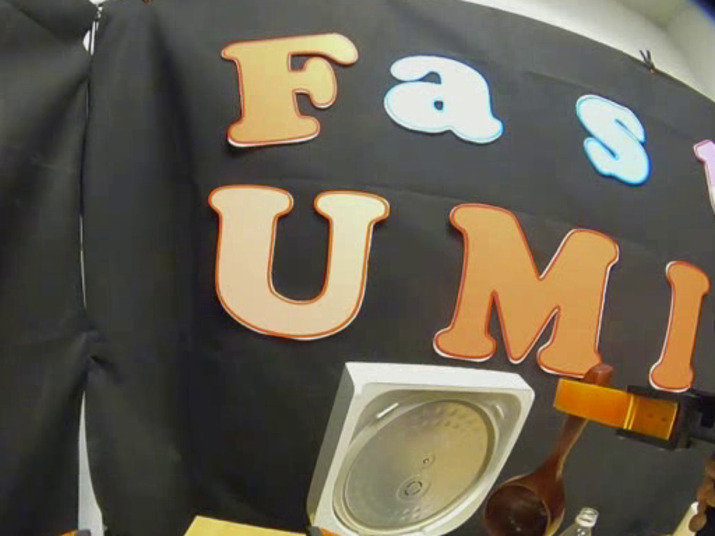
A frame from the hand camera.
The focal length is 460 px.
**Question:** What's the distance to the surface at [20, 263] from the camera position, in millimeters? Roughly is fine.
**Answer:** Close to 614 mm.

**Question:** What distance separates the surface at [11, 45] from the camera, in millimeters? Roughly is fine.
**Answer:** 574 mm.

**Question:** Give me the range from the camera to the surface at [225, 36]. (in millimeters) Roughly is fine.
**Answer:** It's about 887 mm away.

**Question:** Depth reading at the surface at [506, 219], in millimeters? Roughly is fine.
**Answer:** Somewhere near 828 mm.

**Question:** Work out how far the surface at [109, 522] is from the surface at [506, 219]. (in millimeters) Roughly is fine.
**Answer:** About 1170 mm apart.

**Question:** Where along the depth axis is the surface at [192, 190], counting from the camera, in millimeters? Roughly is fine.
**Answer:** Approximately 862 mm.

**Question:** How far does the camera sit from the surface at [221, 258], in millimeters? Roughly is fine.
**Answer:** 833 mm.

